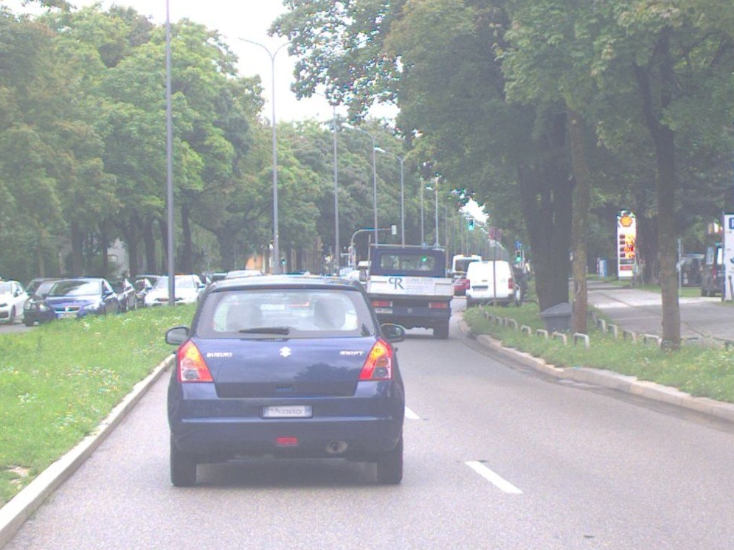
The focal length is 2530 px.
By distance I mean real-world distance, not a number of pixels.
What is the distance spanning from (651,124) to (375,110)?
24603 millimetres

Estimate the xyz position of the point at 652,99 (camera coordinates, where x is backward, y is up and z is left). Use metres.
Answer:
(-35.47, 2.44, -4.01)

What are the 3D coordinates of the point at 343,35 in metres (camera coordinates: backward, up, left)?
(-62.39, 5.87, 0.58)

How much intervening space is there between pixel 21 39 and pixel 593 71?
41.3 meters

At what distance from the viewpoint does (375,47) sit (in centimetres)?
6131

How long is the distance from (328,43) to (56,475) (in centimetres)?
4378

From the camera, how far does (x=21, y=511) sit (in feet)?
51.2

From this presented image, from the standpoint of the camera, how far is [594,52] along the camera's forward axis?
3407 centimetres

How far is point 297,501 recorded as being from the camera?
1695 centimetres

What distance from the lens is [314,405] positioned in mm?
16934

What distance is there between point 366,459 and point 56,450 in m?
3.76

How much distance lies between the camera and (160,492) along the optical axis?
1735 cm

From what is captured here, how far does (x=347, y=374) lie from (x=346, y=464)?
2.74 ft

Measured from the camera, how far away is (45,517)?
15.3 metres

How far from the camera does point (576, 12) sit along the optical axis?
3406cm

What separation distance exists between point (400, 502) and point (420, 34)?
3983 centimetres

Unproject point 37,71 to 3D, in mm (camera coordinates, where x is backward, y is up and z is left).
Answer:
(-76008, 6056, 9863)

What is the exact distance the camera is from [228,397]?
55.9 feet
